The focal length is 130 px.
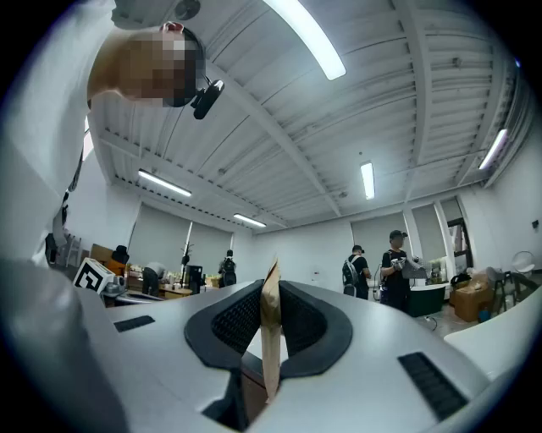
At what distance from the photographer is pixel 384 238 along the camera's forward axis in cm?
272.5

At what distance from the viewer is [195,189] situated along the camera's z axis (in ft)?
9.507

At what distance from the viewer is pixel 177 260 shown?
340.4 centimetres

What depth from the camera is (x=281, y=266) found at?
4.453 meters

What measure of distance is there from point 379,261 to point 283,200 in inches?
118.84

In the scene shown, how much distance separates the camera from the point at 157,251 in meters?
3.035

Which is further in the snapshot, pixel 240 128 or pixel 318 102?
pixel 240 128

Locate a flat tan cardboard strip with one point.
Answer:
(272, 347)

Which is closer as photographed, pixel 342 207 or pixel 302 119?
pixel 302 119

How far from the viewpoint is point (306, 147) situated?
1755 mm

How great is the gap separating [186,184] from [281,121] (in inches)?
100.12

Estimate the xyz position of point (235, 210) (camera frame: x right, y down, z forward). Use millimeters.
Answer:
(-1159, -212, 3925)

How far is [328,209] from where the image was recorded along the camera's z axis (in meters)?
3.560

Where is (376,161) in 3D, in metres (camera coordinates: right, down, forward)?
(1.842, -0.971, 1.781)

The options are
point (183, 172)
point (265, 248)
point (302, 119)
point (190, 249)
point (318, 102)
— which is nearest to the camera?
point (318, 102)

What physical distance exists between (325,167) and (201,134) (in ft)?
6.827

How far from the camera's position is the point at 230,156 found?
1968 mm

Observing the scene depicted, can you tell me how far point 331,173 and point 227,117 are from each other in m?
1.962
